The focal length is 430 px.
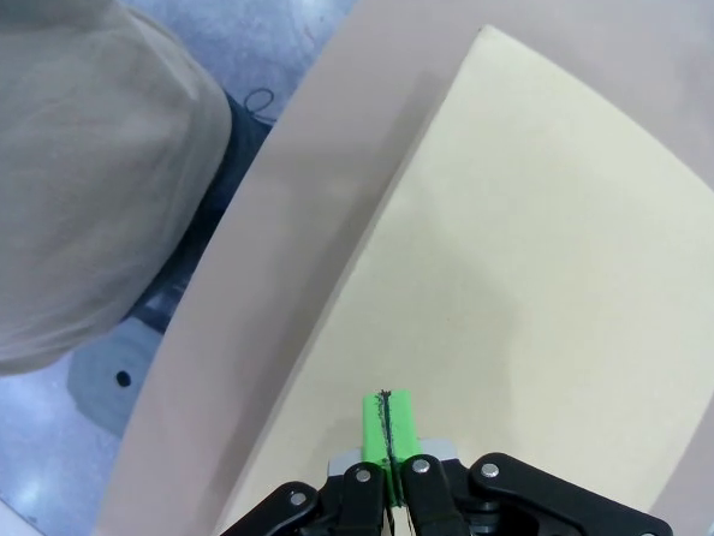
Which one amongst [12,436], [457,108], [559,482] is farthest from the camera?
[12,436]

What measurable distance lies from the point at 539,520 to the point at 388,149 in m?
0.245

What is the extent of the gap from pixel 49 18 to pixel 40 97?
0.045 m

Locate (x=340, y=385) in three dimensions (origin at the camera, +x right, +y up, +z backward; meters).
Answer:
(-0.007, -0.047, -0.170)

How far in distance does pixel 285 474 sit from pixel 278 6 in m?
1.278

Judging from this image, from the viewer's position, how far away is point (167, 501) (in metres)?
0.286

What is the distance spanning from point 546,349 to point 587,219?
0.196 feet

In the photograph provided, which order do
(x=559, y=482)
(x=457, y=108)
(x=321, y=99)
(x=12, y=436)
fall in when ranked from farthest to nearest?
(x=12, y=436), (x=321, y=99), (x=457, y=108), (x=559, y=482)

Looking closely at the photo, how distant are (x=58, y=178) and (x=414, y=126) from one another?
0.752ft

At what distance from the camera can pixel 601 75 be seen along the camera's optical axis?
0.287 metres

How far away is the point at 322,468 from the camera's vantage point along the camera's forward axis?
171mm

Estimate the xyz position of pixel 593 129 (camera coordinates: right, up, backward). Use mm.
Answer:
(106, 64, -170)

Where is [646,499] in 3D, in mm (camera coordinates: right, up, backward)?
(160, -125, -177)

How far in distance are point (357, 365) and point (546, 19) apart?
0.990ft

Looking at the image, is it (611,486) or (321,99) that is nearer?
(611,486)

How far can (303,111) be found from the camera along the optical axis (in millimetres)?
278

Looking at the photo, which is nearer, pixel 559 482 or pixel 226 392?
pixel 559 482

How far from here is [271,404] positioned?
286 millimetres

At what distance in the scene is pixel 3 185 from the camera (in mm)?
173

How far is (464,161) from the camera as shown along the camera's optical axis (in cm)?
16.9

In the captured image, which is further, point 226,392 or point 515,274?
point 226,392

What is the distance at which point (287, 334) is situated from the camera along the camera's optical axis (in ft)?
0.934

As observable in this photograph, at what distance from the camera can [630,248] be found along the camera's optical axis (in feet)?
0.567
